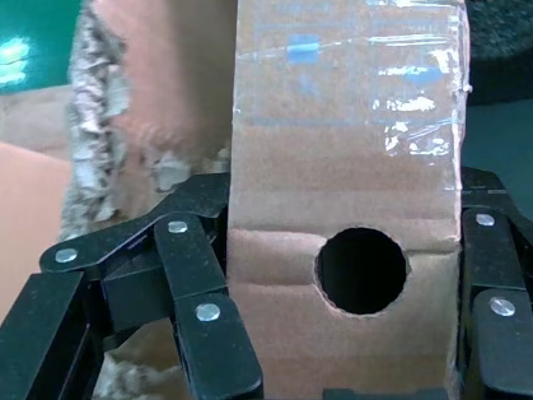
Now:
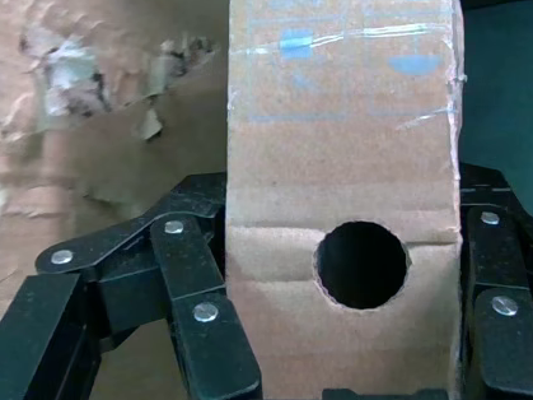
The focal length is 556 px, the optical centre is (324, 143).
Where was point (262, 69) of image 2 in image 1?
moved
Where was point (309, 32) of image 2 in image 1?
moved
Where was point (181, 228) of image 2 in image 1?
on the gripper
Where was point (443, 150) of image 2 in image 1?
moved
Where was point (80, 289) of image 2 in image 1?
on the gripper
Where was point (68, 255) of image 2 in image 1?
on the gripper
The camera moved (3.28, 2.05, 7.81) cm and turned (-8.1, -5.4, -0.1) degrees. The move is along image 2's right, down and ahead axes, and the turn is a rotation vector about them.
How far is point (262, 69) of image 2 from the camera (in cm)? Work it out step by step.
Match in image 1: it moved, so can't triangulate
Depth ≈ 12.5 cm
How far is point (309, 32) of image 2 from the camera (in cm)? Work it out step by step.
Match in image 1: it moved, so can't triangulate
Depth ≈ 12.4 cm
